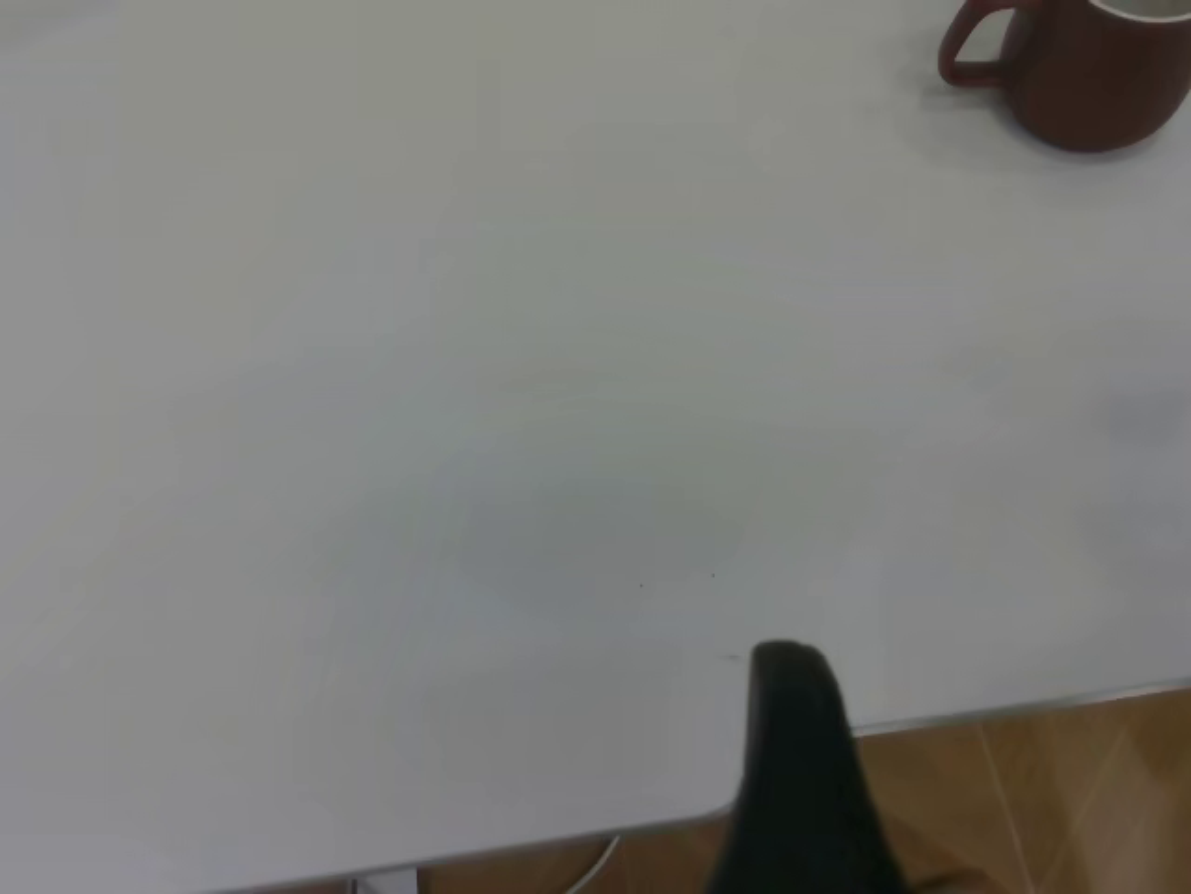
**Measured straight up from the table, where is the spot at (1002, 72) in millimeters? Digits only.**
19

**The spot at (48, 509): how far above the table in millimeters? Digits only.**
0

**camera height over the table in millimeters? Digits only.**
475

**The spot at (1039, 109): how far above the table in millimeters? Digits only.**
19

